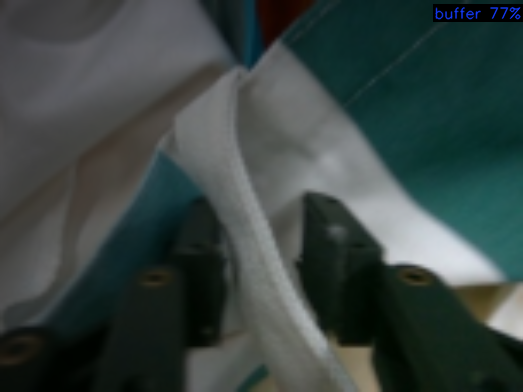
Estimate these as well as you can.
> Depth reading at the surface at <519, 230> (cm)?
~9.1 cm.
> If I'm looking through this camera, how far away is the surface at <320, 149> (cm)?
~8.8 cm.
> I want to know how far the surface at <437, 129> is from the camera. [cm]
~8.7 cm.
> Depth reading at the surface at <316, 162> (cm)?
~8.9 cm.
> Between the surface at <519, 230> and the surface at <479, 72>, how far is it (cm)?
~4.0 cm.
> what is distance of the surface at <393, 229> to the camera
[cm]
~9.3 cm.
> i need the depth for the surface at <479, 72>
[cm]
~8.0 cm.
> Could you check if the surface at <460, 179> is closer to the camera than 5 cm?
Nope.
